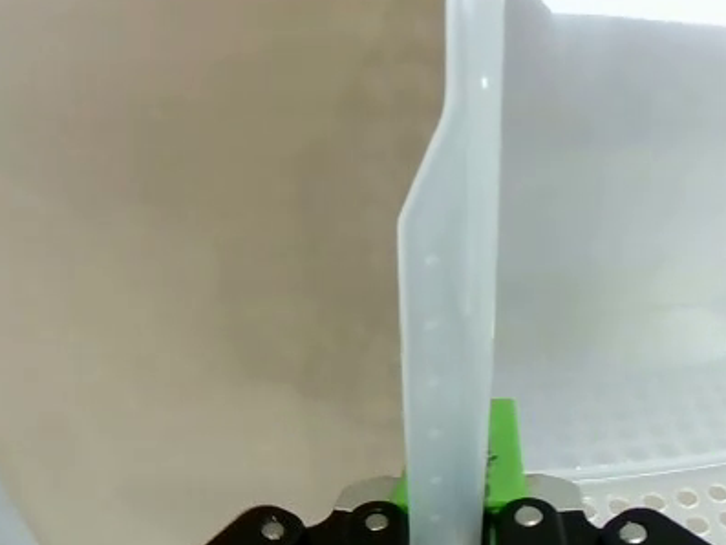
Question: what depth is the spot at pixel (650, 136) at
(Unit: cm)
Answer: ~14.4 cm.

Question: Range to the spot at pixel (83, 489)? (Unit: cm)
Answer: ~21.8 cm.

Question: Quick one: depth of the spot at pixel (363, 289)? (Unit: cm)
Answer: ~17.2 cm.

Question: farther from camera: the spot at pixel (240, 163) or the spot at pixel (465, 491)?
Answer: The spot at pixel (240, 163).

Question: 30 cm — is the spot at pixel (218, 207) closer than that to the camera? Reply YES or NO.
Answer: YES.

